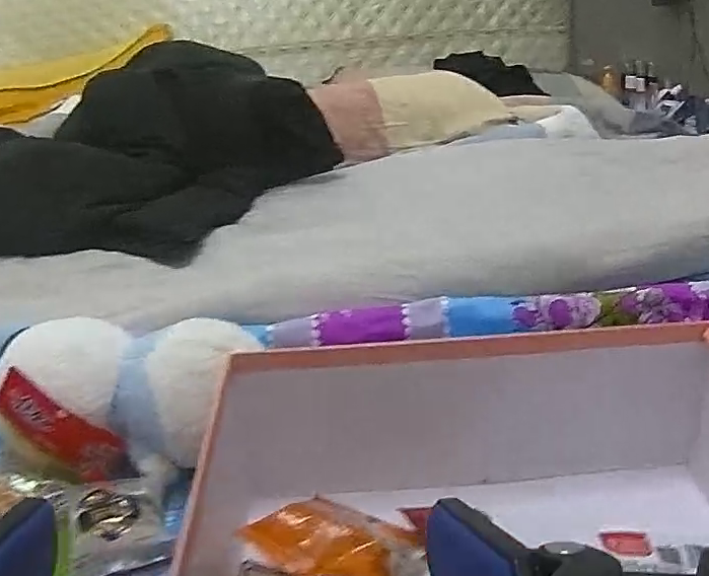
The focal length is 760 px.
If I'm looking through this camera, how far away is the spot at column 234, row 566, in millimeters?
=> Its depth is about 427 millimeters.
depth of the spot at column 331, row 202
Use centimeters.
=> Depth: 96.9 centimeters.
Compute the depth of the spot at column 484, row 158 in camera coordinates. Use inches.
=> The depth is 41.7 inches.
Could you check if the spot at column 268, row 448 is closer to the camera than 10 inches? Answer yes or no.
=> No.
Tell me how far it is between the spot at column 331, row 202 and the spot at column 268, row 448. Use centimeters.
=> Somewhere around 51.3 centimeters.
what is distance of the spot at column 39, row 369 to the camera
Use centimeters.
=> 51.8 centimeters from the camera.
